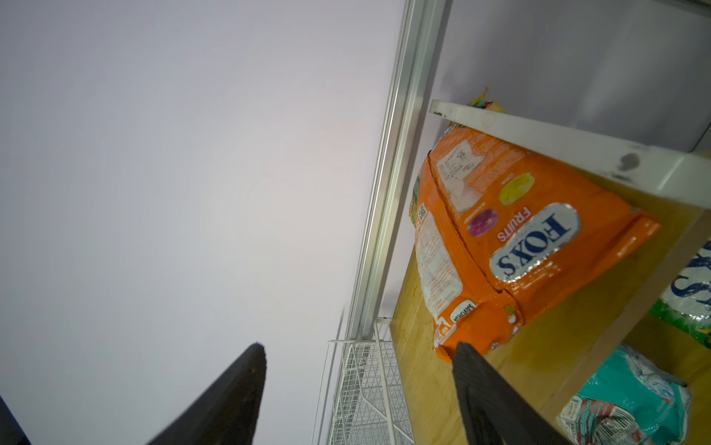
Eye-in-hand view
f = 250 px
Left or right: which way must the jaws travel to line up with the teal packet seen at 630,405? I'm going with right.
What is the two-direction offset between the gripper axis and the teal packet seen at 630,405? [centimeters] Go 23.4cm to the right and 14.5cm down.
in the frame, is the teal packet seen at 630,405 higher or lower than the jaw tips In the frame, the teal packet seen at 630,405 appears lower than the jaw tips.
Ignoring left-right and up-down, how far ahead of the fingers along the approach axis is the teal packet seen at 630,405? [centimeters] 5.7cm along the approach axis.
